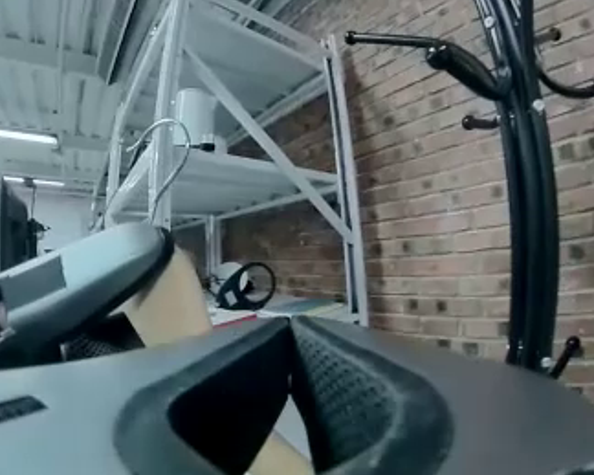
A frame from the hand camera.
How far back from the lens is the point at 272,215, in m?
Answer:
1.320 m from the camera.
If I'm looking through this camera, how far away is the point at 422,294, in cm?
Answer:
The camera is 81.0 cm from the point at 422,294.
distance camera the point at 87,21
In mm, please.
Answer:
Roughly 1372 mm from the viewpoint.
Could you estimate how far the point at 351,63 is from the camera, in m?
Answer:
That's 0.934 m.
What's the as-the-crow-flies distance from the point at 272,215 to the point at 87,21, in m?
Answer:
I get 2.083 m.
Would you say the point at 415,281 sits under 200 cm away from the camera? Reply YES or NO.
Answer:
YES
